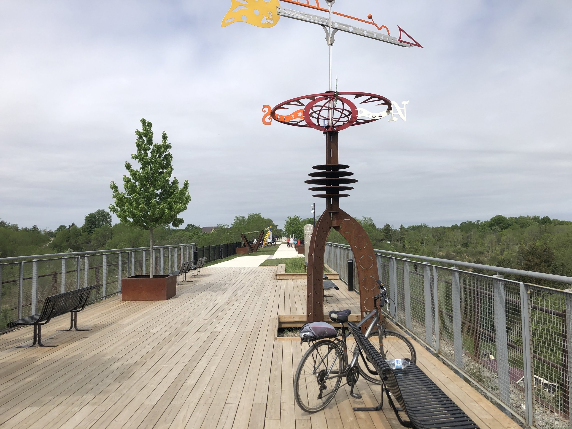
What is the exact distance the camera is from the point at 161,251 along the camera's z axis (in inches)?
539

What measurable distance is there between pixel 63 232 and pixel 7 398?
5930 centimetres

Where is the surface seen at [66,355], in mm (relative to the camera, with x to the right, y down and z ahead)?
(-3007, 1930, 5191)

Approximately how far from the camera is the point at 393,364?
3.13 metres

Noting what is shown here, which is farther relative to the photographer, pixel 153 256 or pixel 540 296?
pixel 153 256

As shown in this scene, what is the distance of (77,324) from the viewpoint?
7051 millimetres

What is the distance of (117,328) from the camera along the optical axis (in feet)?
21.9

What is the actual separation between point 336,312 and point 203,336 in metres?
3.09

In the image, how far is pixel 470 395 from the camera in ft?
12.2

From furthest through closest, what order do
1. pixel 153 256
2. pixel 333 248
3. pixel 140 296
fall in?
pixel 333 248
pixel 153 256
pixel 140 296

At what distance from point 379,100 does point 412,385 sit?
499cm

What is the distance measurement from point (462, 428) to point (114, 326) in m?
6.21

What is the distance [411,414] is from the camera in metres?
2.45

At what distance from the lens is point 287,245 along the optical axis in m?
54.1

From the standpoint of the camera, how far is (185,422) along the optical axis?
3.22 m

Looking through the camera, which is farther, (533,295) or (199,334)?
(199,334)

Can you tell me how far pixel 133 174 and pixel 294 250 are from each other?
2891cm

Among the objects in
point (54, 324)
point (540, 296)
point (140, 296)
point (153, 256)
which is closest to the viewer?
point (540, 296)

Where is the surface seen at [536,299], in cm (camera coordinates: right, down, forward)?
(195, 67, 295)

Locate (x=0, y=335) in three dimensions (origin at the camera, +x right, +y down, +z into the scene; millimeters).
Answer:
(-4734, 2013, 6273)

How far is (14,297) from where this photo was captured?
664cm

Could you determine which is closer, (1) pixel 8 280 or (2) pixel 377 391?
(2) pixel 377 391

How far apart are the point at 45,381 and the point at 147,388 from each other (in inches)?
50.1
